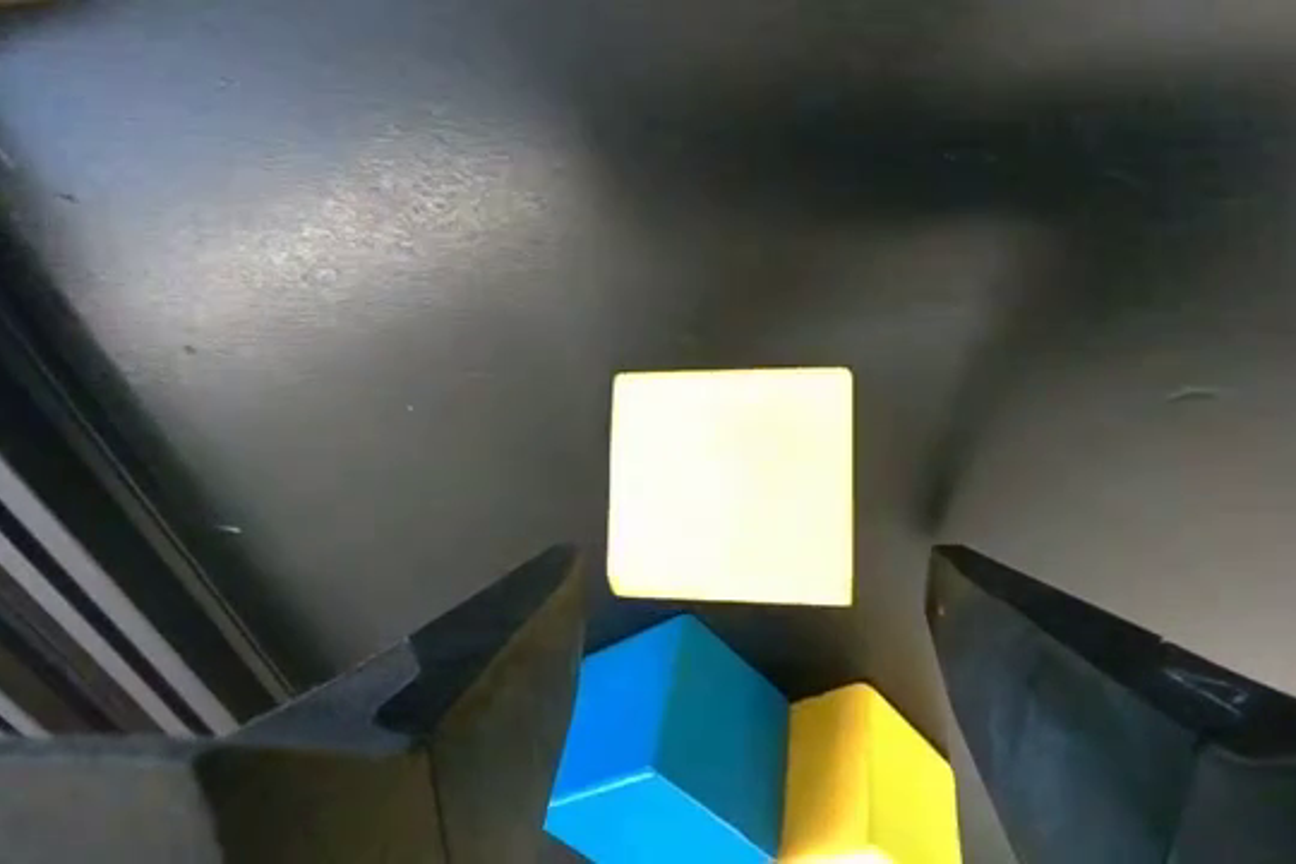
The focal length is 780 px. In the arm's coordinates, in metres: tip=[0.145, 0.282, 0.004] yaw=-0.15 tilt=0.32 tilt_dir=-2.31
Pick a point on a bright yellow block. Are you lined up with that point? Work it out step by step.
Bright yellow block: pixel (870, 807)
Going straight down, the gripper lands at: (764, 554)
Gap right in the image ≈ 0.019 m
Gap up in the image ≈ -0.034 m
Image right, in the arm's axes = (cos(yaw), sin(yaw)) = (cos(-0.15), sin(-0.15)) = (0.989, -0.149)
Image up, in the arm's axes = (-sin(yaw), cos(yaw)) = (0.149, 0.989)
Move = gap right * image right + gap up * image up = 0.019 * (0.989, -0.149) + (-0.034) * (0.149, 0.989) = (0.014, -0.036) m
Target = tip + move = (0.145, 0.282) + (0.014, -0.036) = (0.159, 0.246) m
Distance to move = sqrt(0.014^2 + (-0.036)^2) = 0.039 m
Lined up (within 0.02 m)? 0.039 >= 0.02, so no
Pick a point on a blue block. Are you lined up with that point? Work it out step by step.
Blue block: pixel (668, 783)
Going straight down, the gripper lands at: (764, 554)
Gap right in the image ≈ -0.010 m
Gap up in the image ≈ -0.022 m
Image right, in the arm's axes = (cos(yaw), sin(yaw)) = (cos(-0.15), sin(-0.15)) = (0.989, -0.149)
Image up, in the arm's axes = (-sin(yaw), cos(yaw)) = (0.149, 0.989)
Move = gap right * image right + gap up * image up = -0.010 * (0.989, -0.149) + (-0.022) * (0.149, 0.989) = (-0.013, -0.020) m
Target = tip + move = (0.145, 0.282) + (-0.013, -0.020) = (0.132, 0.262) m
Distance to move = sqrt((-0.013)^2 + (-0.020)^2) = 0.024 m
Lined up (within 0.02 m)? 0.024 >= 0.02, so no
